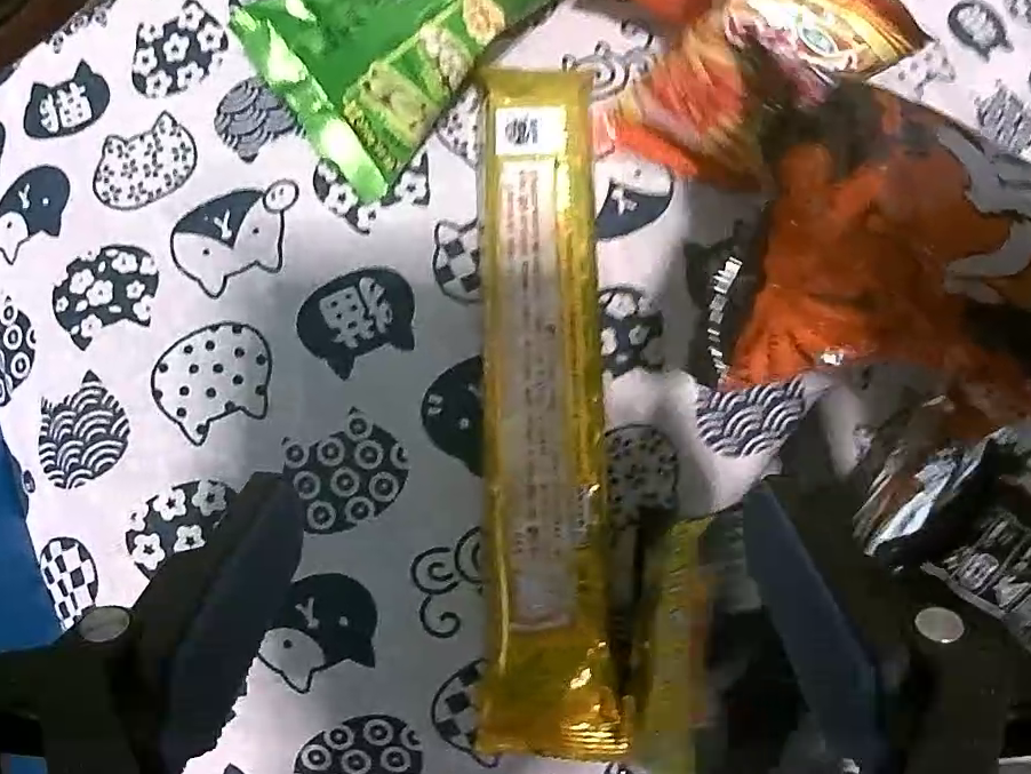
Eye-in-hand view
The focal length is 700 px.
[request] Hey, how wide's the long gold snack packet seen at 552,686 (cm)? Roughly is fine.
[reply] 3 centimetres
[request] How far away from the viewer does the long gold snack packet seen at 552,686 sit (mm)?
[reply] 169 millimetres
